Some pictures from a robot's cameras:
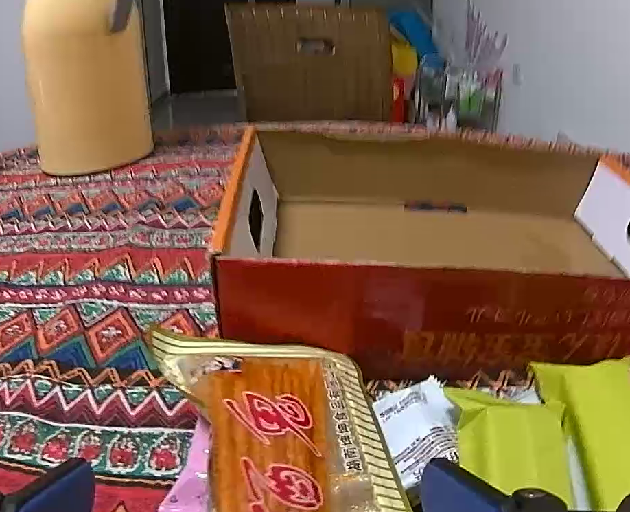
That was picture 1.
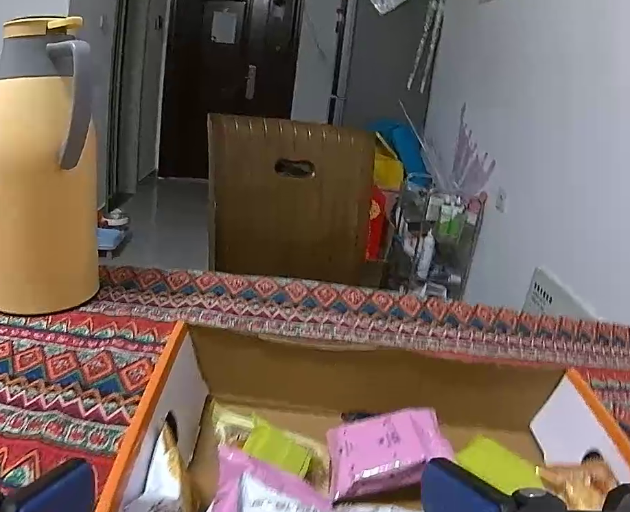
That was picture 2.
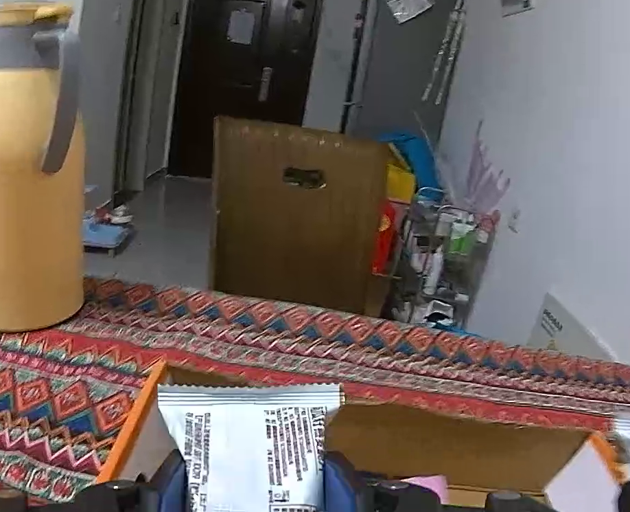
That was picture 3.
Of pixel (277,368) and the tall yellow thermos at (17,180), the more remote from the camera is pixel (277,368).
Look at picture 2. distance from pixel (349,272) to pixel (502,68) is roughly 128.6 cm
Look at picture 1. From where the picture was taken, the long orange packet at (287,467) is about 15.5 cm away.
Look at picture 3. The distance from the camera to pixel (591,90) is 137.6 cm.
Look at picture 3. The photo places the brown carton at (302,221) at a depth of 109.9 cm.
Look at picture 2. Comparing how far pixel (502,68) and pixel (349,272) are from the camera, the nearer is pixel (349,272).
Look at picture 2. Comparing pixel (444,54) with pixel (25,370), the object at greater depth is pixel (444,54).
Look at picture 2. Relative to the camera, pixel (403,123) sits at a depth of 294.1 cm.
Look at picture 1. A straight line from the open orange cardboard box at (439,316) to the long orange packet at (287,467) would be 10.9 cm long.
